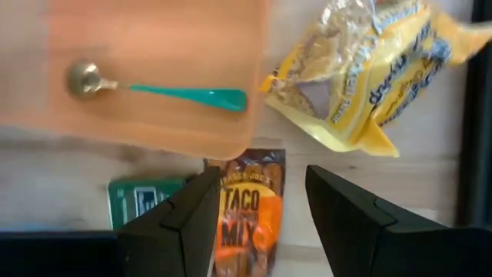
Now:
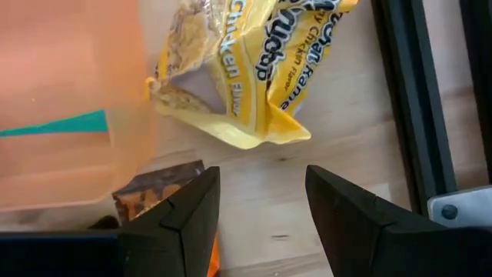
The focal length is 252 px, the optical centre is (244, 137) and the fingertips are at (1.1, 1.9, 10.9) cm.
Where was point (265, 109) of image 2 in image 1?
[364, 125]
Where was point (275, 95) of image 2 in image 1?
[378, 117]
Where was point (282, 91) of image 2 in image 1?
[383, 115]
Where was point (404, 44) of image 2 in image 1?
out of view
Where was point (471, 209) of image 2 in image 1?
out of view
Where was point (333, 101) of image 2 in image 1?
[409, 132]
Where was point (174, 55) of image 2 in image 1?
[299, 63]
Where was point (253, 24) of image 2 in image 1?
[382, 61]
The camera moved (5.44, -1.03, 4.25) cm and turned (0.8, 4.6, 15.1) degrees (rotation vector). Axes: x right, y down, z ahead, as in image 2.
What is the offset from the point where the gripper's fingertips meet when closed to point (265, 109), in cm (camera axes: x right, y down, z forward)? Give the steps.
Same point in image 1: (364, 125)
Lens distortion: small
Corrected for the turn = (364, 125) rotated by (-0.8, -4.6, -15.1) degrees = (334, 102)
Parallax in x = 334 - 265 = 69 px
Pixels from centre = 334 - 244 = 90 px
Depth = (focal length * move right - pixels from centre * move ahead) / parallax = (252 * 5.44 - 90 * 4.25) / 69 = (1370.88 - 382.5) / 69 = 988.38 / 69 = 14.3 cm
Right of the camera = (x - centre x) * depth / focal length = (265 - 244) * 14.3 / 252 = 1.2 cm
Down from the camera = (y - centre y) * depth / focal length = (109 - 137) * 14.3 / 252 = -1.6 cm
From the fingertips = (right, down, depth) - fingertips = (1.2, -1.6, 14.3) - (1.1, 1.9, 10.9) = (0.1, -3.5, 3.4) cm
Between the fingers? no
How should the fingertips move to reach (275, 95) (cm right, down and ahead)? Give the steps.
Same point in image 1: (378, 117)
Lens distortion: small
Corrected for the turn = (378, 117) rotated by (-0.8, -4.6, -15.1) degrees = (344, 91)
Parallax in x = 344 - 275 = 69 px
Pixels from centre = 344 - 244 = 100 px
Depth = (focal length * move right - pixels from centre * move ahead) / parallax = (252 * 5.44 - 100 * 4.25) / 69 = (1370.88 - 425) / 69 = 945.88 / 69 = 13.7 cm
Right of the camera = (x - centre x) * depth / focal length = (275 - 244) * 13.7 / 252 = 1.7 cm
Down from the camera = (y - centre y) * depth / focal length = (95 - 137) * 13.7 / 252 = -2.3 cm
From the fingertips = (right, down, depth) - fingertips = (1.7, -2.3, 13.7) - (1.1, 1.9, 10.9) = (0.6, -4.2, 2.8) cm
Between the fingers? no
